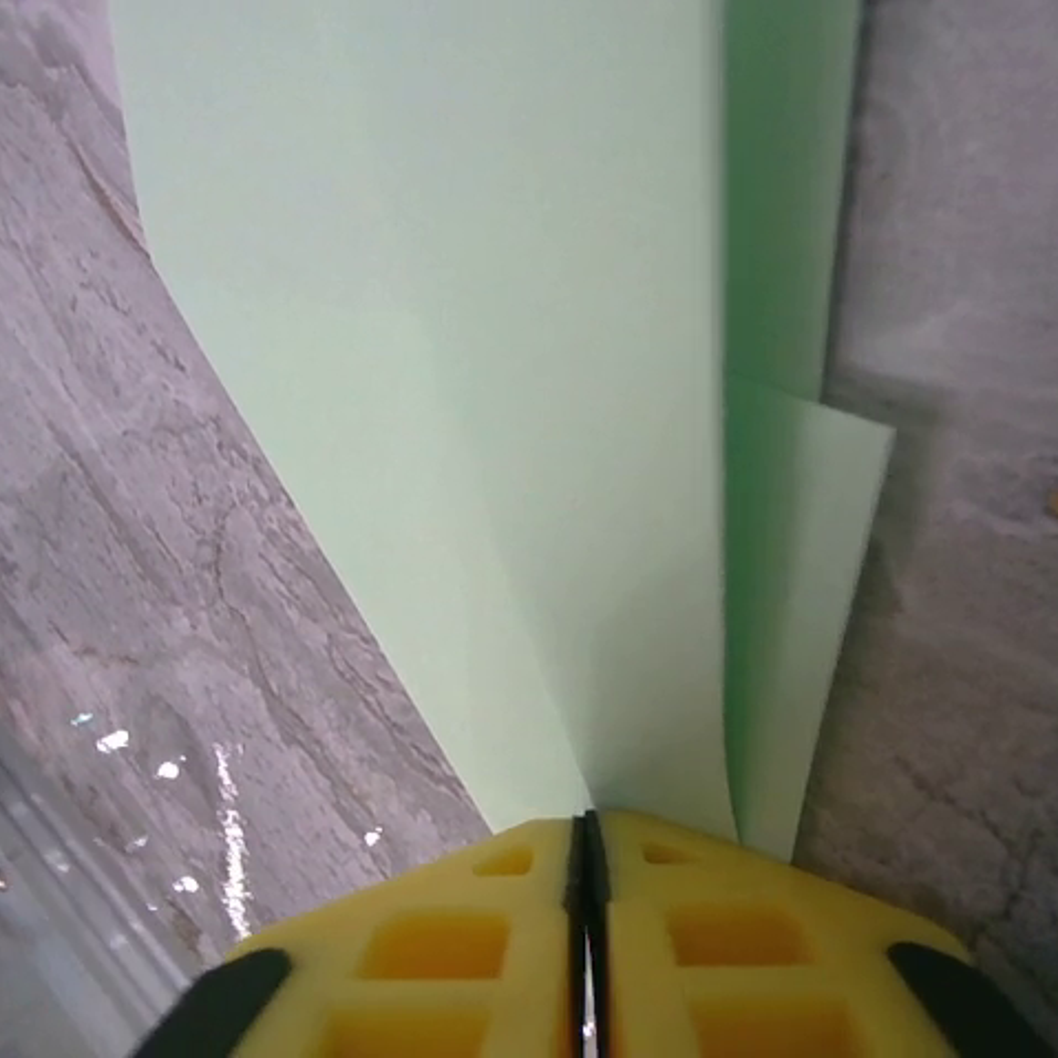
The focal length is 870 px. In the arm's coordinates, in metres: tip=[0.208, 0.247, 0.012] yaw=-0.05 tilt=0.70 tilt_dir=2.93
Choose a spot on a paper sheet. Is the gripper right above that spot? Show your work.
Paper sheet: at (447, 330)
Where the gripper would land: (604, 844)
Gap right in the image ≈ -0.017 m
Gap up in the image ≈ 0.055 m
Image right, in the arm's axes = (cos(yaw), sin(yaw)) = (cos(-0.05), sin(-0.05)) = (0.999, -0.050)
Image up, in the arm's axes = (-sin(yaw), cos(yaw)) = (0.050, 0.999)
Move = gap right * image right + gap up * image up = -0.017 * (0.999, -0.050) + 0.055 * (0.050, 0.999) = (-0.014, 0.056) m
Target = tip + move = (0.208, 0.247) + (-0.014, 0.056) = (0.194, 0.303) m
Length of the move = sqrt((-0.014)^2 + 0.056^2) = 0.058 m
Lined up (within 0.02 m)? 0.058 >= 0.02, so no
